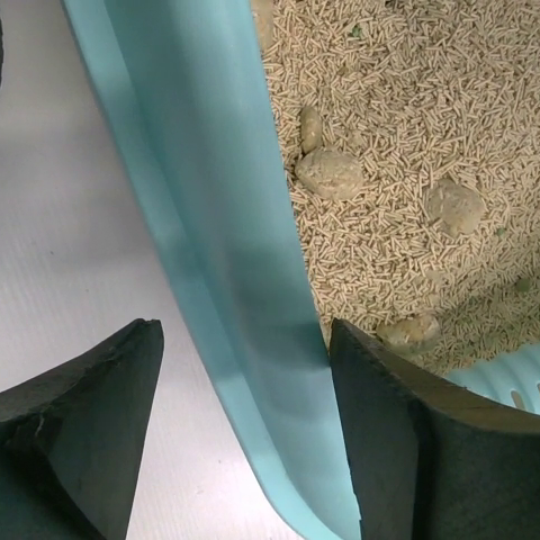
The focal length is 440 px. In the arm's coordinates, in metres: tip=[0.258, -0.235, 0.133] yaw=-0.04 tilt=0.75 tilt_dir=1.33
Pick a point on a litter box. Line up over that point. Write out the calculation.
Litter box: at (176, 70)
Going straight down, the gripper lands at: (242, 327)
Offset right in the picture ≈ -0.021 m
Offset up in the picture ≈ 0.076 m
Picture right, in the arm's axes = (cos(yaw), sin(yaw)) = (cos(-0.04), sin(-0.04)) = (0.999, -0.040)
Picture up, in the arm's axes = (-sin(yaw), cos(yaw)) = (0.040, 0.999)
Move = offset right · picture right + offset up · picture up = -0.021 · (0.999, -0.040) + 0.076 · (0.040, 0.999) = (-0.018, 0.077) m
Goal = tip + move = (0.258, -0.235) + (-0.018, 0.077) = (0.240, -0.158) m
Length of the move = √((-0.018)² + 0.077²) = 0.079 m
Lined up before the move (within 0.02 m)? 0.079 ≥ 0.02, so no
